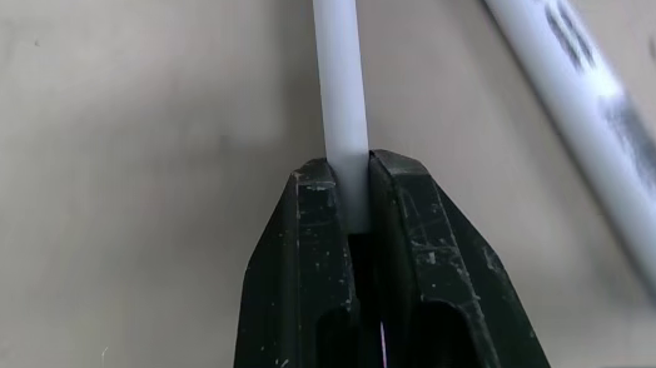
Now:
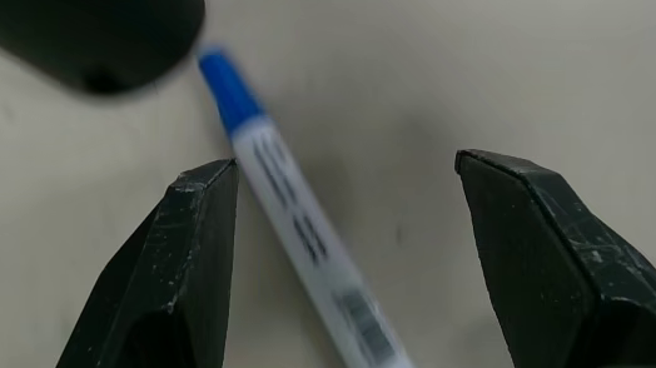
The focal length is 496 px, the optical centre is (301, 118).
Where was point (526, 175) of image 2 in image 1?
on the gripper
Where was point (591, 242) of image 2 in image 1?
on the gripper
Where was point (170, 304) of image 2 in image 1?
on the gripper
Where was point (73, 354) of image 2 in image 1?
on the gripper
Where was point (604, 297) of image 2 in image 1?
on the gripper
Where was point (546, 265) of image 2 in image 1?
on the gripper
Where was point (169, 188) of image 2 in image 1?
on the gripper
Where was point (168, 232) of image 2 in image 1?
on the gripper
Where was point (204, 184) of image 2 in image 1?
on the gripper
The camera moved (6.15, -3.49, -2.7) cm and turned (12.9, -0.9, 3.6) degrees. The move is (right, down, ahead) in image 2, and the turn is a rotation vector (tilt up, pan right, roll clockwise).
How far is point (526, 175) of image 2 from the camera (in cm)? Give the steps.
In image 1: it moves with the camera, so can't triangulate
Depth by eye ~ 7.9 cm
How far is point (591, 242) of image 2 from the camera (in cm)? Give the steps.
In image 1: it moves with the camera, so can't triangulate
Depth by eye ~ 6.6 cm
